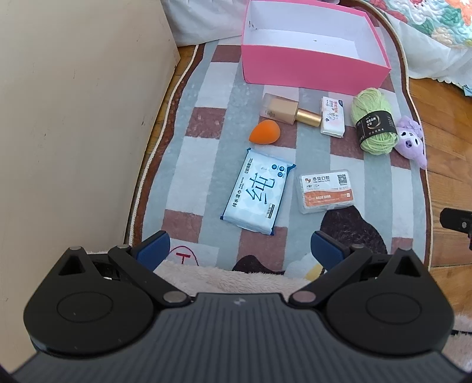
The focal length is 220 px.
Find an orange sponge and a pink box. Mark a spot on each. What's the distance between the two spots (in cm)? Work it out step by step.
Orange sponge: pixel (266, 132), depth ~ 34.8 cm
Pink box: pixel (312, 44), depth ~ 43.5 cm
Offset across the image ~ 28.5 cm
Depth offset = 43.5 - 34.8 = 8.7 cm
Straight-line distance = sqrt(offset across the image**2 + depth offset**2) = sqrt(28.5**2 + 8.7**2) = 29.8 cm
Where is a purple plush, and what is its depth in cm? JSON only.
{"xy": [410, 146], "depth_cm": 32.0}
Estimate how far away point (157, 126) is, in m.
0.40
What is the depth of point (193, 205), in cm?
34.8
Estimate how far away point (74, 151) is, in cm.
21.0
